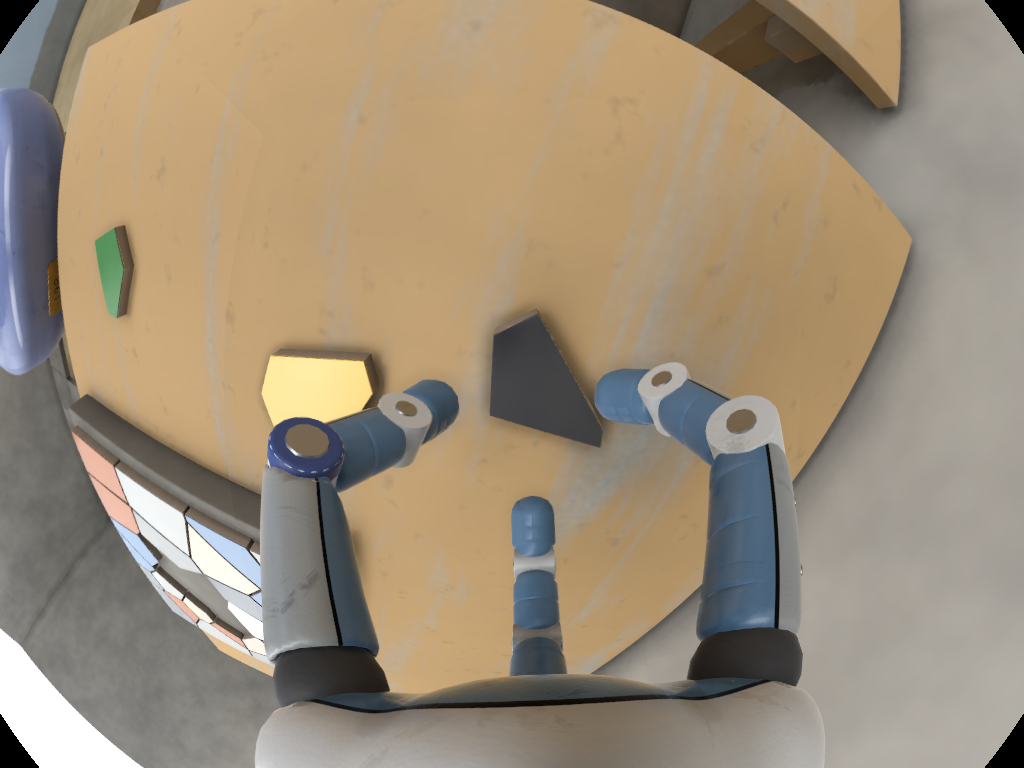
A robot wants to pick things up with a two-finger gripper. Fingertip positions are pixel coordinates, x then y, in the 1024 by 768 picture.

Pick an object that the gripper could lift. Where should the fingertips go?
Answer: [[477, 422], [596, 363]]

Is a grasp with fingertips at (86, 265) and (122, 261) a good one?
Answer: No

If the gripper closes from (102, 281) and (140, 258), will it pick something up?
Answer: Yes

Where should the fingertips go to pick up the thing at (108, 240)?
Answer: [[96, 272], [142, 234]]

